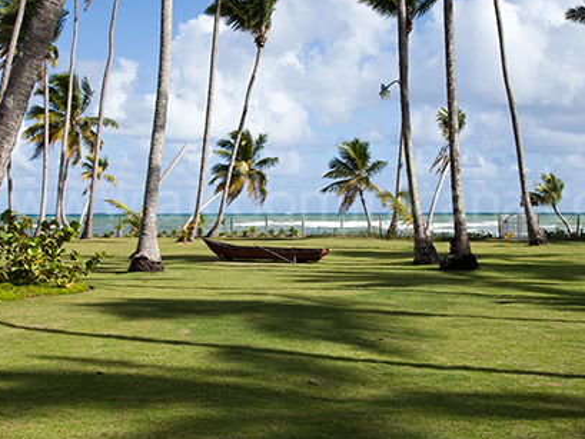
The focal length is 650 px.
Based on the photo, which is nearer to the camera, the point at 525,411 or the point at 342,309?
the point at 525,411

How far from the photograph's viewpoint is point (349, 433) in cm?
370

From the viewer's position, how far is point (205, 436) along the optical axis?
3.65 m

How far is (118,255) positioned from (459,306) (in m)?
14.3

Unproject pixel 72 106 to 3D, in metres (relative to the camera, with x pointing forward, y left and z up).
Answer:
(40.37, 13.63, 7.00)

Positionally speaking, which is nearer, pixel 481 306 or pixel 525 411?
pixel 525 411

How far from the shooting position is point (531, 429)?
3.79 m

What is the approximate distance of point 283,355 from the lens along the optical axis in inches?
231

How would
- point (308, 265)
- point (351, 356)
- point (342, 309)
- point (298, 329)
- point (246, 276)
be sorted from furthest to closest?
point (308, 265) > point (246, 276) > point (342, 309) > point (298, 329) > point (351, 356)

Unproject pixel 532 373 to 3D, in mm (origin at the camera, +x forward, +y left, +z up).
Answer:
(5156, -1933, -1242)

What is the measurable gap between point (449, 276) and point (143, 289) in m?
6.26

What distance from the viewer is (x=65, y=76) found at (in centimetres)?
3883

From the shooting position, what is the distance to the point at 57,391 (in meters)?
4.68

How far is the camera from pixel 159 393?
4.59 meters

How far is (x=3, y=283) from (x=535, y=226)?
20079 millimetres

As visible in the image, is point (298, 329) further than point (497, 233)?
No

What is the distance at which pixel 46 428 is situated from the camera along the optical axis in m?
3.83

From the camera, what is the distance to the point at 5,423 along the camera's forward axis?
12.9 ft

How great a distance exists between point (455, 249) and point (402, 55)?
5523 mm

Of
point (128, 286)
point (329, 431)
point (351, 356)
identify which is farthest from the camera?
point (128, 286)

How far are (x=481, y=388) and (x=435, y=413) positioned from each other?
31.6 inches

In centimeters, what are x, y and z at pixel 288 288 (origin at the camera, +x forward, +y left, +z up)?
(1145, 7, -122)

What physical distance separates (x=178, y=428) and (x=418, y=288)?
25.9ft
